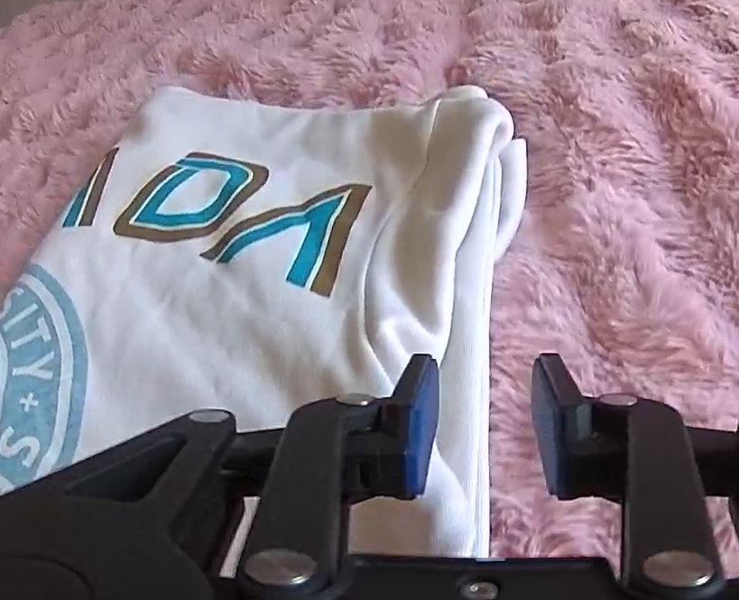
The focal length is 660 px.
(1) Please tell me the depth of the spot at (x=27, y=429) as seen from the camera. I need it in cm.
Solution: 24.3 cm
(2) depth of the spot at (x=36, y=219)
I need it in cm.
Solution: 41.8 cm
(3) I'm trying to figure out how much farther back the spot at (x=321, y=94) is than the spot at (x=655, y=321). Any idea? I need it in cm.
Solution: 20.6 cm
